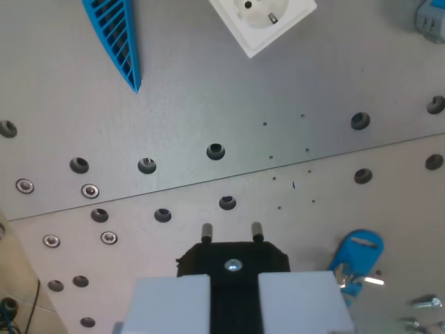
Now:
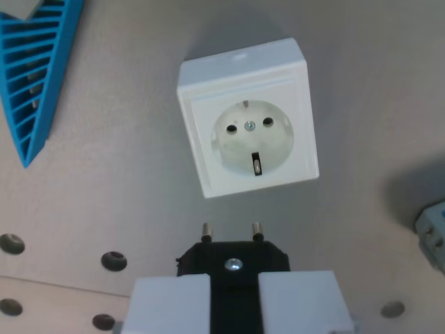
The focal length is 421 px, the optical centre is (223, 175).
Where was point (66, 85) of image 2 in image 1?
[138, 34]
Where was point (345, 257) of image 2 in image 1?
[376, 76]
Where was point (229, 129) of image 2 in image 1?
[246, 5]
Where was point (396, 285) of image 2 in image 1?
[427, 83]
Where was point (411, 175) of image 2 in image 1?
out of view
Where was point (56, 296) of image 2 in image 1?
[188, 194]
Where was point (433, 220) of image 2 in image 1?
[425, 12]
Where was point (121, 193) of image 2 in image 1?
[199, 96]
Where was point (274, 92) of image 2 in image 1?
out of view
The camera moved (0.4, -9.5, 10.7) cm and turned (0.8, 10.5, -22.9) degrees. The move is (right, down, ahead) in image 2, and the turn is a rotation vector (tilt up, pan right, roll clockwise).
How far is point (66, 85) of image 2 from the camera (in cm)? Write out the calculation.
Match in image 1: (138, 34)
Lens distortion: small
With the camera's turn undone = (138, 34) rotated by (-0.8, -10.5, 22.9) degrees = (121, -4)
Shift in y = -4 - 85 = -89 px
Pixels from centre = -4 - 175 = -179 px
Depth = (focal length * move down - pixels from centre * move ahead) / shift = (421 * (-9.5) - (-179) * 10.7) / (-89) = (-3999.5 - (-1915.3)) / (-89) = -2084.2 / (-89) = 23.4 cm
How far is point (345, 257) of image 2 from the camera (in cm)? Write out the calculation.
Match in image 1: (376, 76)
Lens distortion: small
With the camera's turn undone = (376, 76) rotated by (-0.8, -10.5, 22.9) degrees = (318, 136)
Shift in y = 136 - 257 = -121 px
Pixels from centre = 136 - 175 = -39 px
Depth = (focal length * move down - pixels from centre * move ahead) / shift = (421 * (-9.5) - (-39) * 10.7) / (-121) = (-3999.5 - (-417.3)) / (-121) = -3582.2 / (-121) = 29.6 cm
